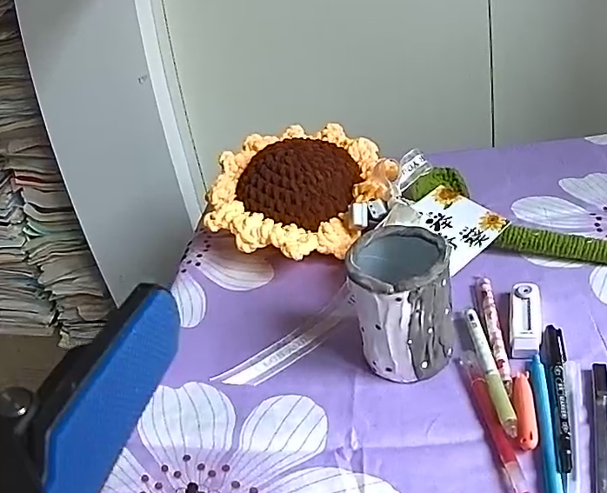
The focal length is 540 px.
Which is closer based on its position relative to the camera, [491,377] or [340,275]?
[491,377]

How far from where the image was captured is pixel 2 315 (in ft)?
4.25

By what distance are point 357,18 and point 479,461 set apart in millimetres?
675

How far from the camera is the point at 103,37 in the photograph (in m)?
0.76

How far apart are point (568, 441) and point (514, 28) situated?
685 millimetres

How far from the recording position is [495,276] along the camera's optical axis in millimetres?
470

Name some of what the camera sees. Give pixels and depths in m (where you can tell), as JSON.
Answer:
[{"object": "white correction tape", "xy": [525, 320], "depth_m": 0.401}, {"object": "grey pen holder", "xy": [400, 308], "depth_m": 0.348}, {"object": "clear ruler", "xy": [287, 346]}, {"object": "red pen", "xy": [496, 433], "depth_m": 0.331}, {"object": "dark lead case", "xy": [600, 437], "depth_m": 0.305}, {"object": "crocheted sunflower", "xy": [296, 190], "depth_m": 0.529}]

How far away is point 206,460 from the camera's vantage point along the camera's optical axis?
36.1 centimetres

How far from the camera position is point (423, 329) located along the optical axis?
1.187ft

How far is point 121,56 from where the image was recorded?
775 mm

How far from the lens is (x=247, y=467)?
1.155 ft

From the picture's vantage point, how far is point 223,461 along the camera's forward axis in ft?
1.18

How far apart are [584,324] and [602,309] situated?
2.5 cm

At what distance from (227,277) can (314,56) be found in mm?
443

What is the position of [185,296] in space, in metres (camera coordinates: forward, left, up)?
(0.523, 0.118, -0.053)

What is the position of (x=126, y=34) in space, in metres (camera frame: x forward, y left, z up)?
(0.754, 0.288, 0.311)

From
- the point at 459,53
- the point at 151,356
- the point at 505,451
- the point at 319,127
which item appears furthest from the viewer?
the point at 319,127

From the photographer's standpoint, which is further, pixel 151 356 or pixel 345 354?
pixel 345 354
